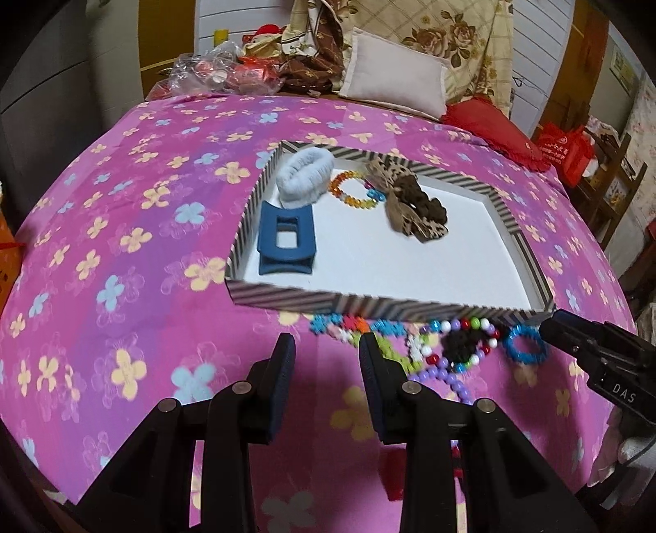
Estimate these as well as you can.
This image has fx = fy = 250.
The pale blue scrunchie at (x=305, y=176) and the white pillow at (x=394, y=77): which is further from the camera?
=> white pillow
From the camera's viewpoint, is the red cushion at (x=488, y=130) closer in than the striped-rim white tray at (x=328, y=301)? Answer yes or no.
=> No
For this image, determine the depth of point (x=506, y=322). (Unit: inches) Number only.
=> 7.9
